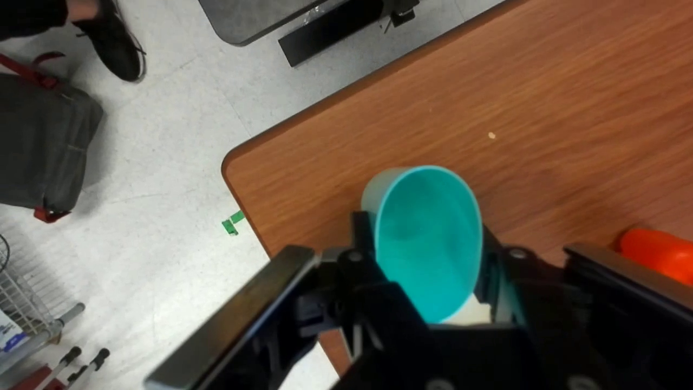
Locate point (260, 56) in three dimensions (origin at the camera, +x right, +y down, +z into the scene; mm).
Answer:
(-216, -345, 987)

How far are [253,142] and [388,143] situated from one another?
0.10 m

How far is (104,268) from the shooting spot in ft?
3.62

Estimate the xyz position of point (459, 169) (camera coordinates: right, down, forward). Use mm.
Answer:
(81, -19, 288)

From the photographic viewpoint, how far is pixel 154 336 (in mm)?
1137

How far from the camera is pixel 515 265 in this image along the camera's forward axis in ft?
0.40

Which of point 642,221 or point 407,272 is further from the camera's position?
point 642,221

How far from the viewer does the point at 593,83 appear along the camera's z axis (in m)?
0.28

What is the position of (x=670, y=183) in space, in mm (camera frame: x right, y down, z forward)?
(235, -9, 289)

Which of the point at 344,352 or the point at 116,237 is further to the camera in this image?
the point at 116,237

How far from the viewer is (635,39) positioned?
0.886 ft

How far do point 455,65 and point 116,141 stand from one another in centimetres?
102.4

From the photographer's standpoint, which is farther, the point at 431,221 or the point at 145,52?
the point at 145,52

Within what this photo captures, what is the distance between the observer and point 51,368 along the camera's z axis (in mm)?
1154

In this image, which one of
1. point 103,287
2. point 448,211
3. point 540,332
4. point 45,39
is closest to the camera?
point 540,332

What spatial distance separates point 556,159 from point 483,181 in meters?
0.05

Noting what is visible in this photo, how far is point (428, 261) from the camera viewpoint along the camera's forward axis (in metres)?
0.18

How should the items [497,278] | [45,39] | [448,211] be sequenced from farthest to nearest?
[45,39], [448,211], [497,278]

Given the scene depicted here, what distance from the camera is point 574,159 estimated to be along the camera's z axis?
0.939 ft

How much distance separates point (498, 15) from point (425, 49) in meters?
0.05

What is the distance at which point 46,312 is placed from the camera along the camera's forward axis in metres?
1.10

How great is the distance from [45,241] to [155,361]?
449 mm

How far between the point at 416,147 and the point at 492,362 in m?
0.21
